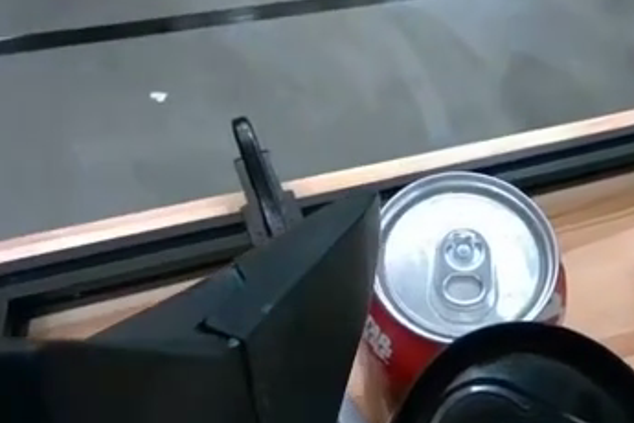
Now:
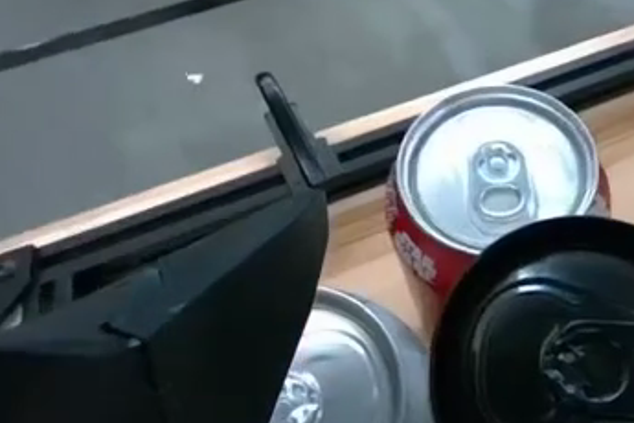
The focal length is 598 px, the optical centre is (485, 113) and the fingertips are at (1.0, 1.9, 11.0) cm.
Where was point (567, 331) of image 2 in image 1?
out of view
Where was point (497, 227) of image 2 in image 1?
[457, 314]
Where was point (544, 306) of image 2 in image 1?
[497, 408]
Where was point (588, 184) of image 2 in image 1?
[547, 282]
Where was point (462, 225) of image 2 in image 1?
[423, 308]
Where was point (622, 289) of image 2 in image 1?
[568, 398]
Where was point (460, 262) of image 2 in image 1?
[419, 347]
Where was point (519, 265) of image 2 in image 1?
[477, 362]
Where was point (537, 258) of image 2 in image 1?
[495, 357]
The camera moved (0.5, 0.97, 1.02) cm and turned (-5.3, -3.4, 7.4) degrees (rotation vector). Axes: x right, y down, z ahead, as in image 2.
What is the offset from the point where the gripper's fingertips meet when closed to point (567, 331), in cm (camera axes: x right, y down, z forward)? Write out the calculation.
In image 1: out of view, so can't triangulate
Depth by eye ~ 10.5 cm
Right of the camera = (x - centre x) * depth / focal length = (567 - 485) * 10.5 / 598 = 1.4 cm
Down from the camera = (y - centre y) * depth / focal length = (331 - 113) * 10.5 / 598 = 3.8 cm
From the fingertips = (right, down, depth) - fingertips = (1.4, 3.8, 10.5) - (1.0, 1.9, 11.0) = (0.4, 1.9, -0.5) cm
Would closing now pinch that exact spot? maybe
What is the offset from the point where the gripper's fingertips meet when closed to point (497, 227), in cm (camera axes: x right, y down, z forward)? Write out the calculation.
In image 1: (457, 314)
Lens distortion: small
Without the rotation = (457, 314) rotated by (5.3, 3.4, -7.4) degrees = (515, 254)
Disparity in y = 254 - 227 = 27 px
Pixels from centre = 254 - 113 = 141 px
Depth = (focal length * move down - pixels from centre * move ahead) / disparity = (598 * 0.97 - 141 * 1.02) / 27 = (580.06 - 143.82) / 27 = 436.24 / 27 = 16.2 cm
Right of the camera = (x - centre x) * depth / focal length = (497 - 485) * 16.2 / 598 = 0.3 cm
Down from the camera = (y - centre y) * depth / focal length = (227 - 113) * 16.2 / 598 = 3.1 cm
From the fingertips = (right, down, depth) - fingertips = (0.3, 3.1, 16.2) - (1.0, 1.9, 11.0) = (-0.7, 1.2, 5.2) cm
Would closing now pinch that exact spot? no
